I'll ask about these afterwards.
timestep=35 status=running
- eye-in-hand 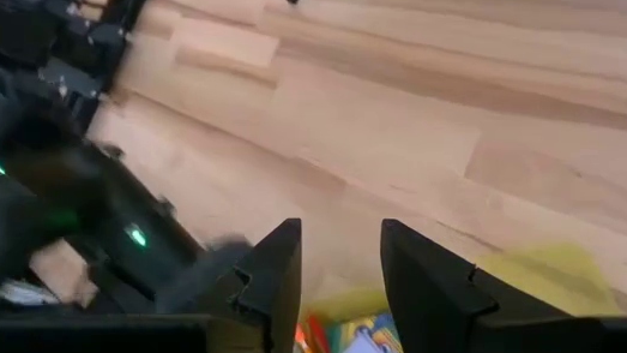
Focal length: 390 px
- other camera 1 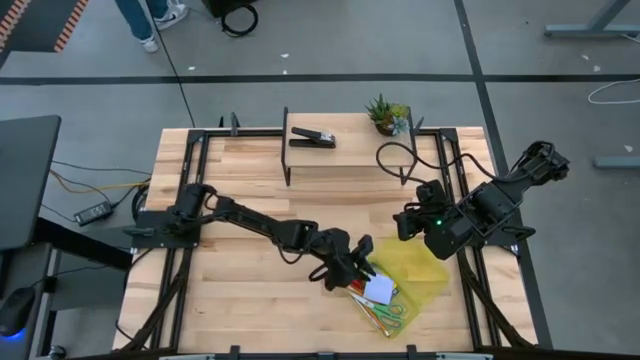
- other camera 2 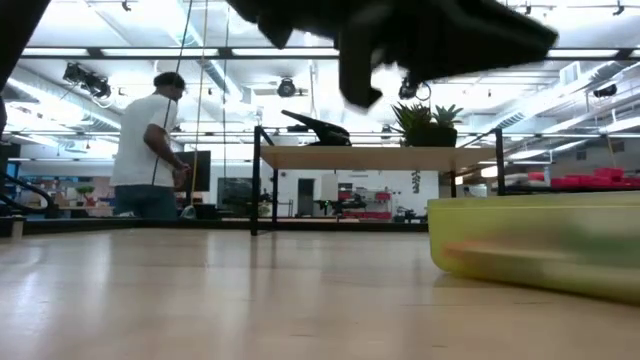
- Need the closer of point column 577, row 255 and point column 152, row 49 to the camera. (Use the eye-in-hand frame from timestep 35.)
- Point column 577, row 255.
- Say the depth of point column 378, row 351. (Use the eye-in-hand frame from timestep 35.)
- Its depth is about 33 centimeters.
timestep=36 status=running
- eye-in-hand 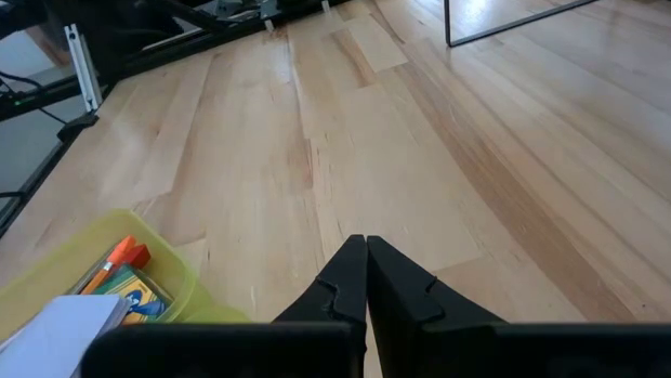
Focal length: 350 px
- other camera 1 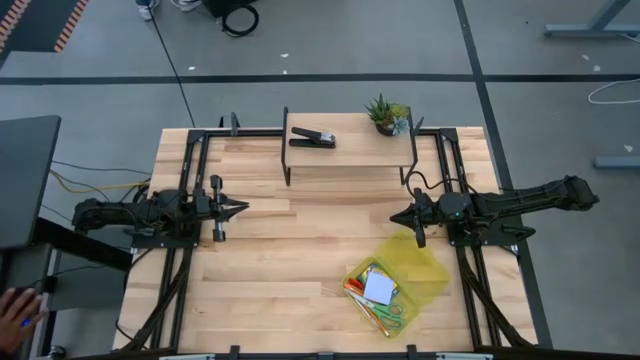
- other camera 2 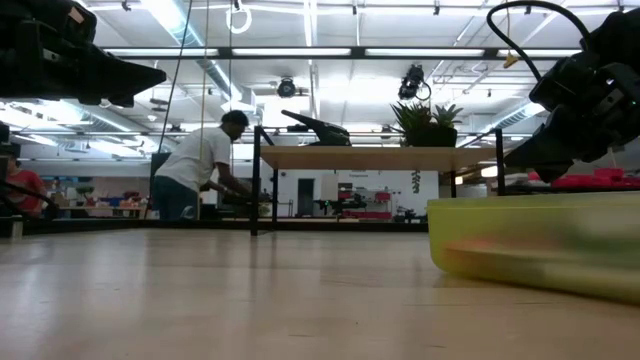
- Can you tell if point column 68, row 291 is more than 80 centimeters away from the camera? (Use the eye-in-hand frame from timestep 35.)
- No.
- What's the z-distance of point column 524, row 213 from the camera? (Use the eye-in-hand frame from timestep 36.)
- 22 centimeters from the camera.
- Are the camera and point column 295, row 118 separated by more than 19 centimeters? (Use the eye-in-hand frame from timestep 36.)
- Yes.
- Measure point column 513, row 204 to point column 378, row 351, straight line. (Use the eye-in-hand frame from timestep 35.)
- 17 centimeters
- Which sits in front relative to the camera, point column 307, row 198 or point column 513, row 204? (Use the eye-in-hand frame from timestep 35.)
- Point column 513, row 204 is closest.
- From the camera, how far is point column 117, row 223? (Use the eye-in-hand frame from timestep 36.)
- Close to 27 centimeters.
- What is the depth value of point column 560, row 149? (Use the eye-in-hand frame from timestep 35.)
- I'd say 33 centimeters.
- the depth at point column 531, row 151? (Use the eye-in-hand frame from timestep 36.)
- About 25 centimeters from the camera.
